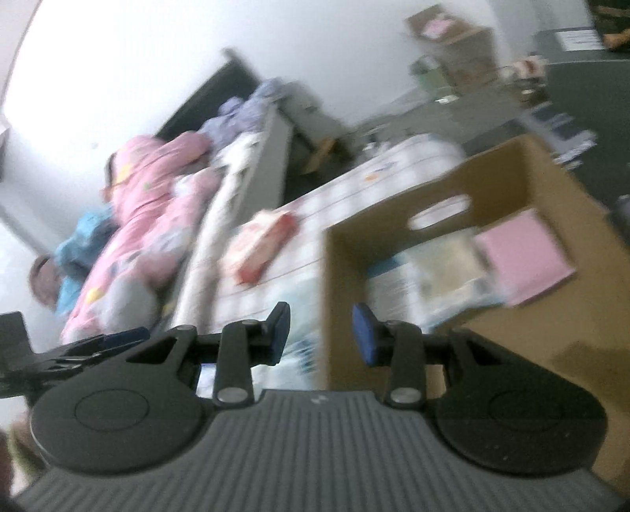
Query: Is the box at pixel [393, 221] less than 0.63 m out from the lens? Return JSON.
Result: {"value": true}
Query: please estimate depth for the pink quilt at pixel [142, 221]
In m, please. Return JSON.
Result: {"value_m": 1.360}
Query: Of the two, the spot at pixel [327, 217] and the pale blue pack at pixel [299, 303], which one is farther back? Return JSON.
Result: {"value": "spot at pixel [327, 217]"}
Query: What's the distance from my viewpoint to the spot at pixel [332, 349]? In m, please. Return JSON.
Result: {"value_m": 0.279}
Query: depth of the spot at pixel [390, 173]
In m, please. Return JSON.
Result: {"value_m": 0.523}
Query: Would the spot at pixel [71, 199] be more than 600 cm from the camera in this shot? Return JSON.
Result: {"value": false}
